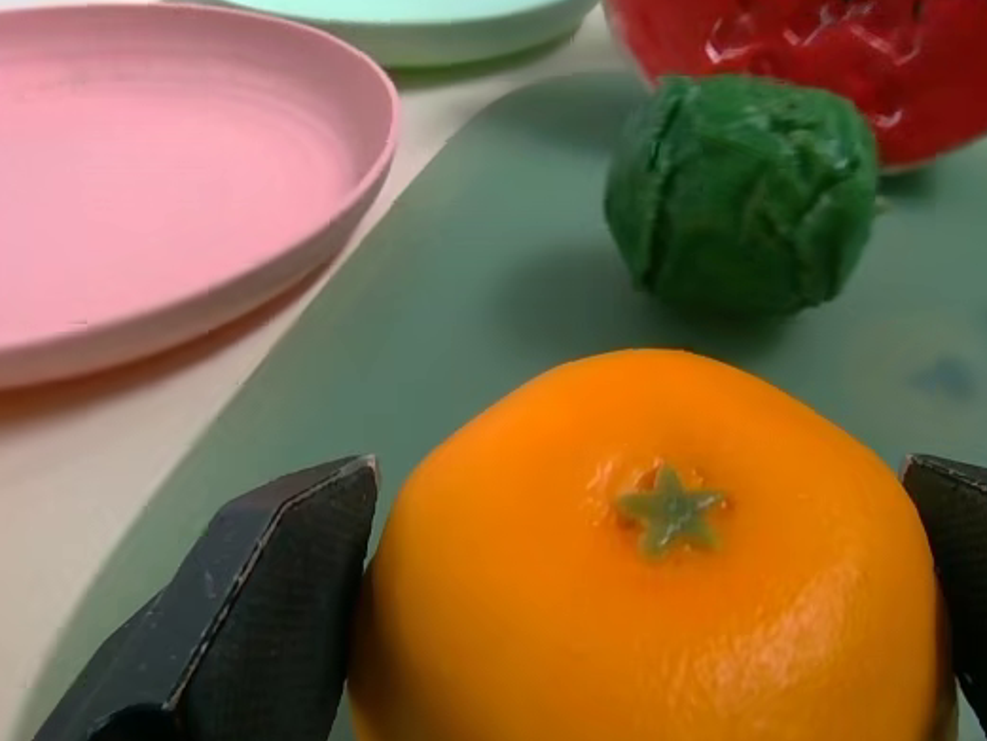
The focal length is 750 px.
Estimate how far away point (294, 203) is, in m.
0.222
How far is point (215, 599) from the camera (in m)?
0.063
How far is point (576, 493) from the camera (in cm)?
7.9
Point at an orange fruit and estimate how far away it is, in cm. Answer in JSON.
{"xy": [656, 624], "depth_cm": 6.9}
